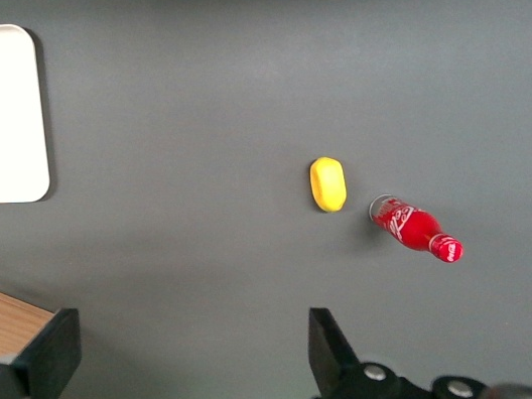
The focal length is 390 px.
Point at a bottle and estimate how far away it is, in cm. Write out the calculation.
Location: (412, 227)
Opposite edges: (408, 246), (425, 211)
Apparent size = √((425 - 408)² + (246 - 211)²) = 39 px
True size ≈ 4.9 cm
Distance = focal length · true size / apparent size = 390 · 4.9 / 39 = 49.0 cm
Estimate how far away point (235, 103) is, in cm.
57.5
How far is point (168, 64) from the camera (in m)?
0.566
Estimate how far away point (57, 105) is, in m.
0.577
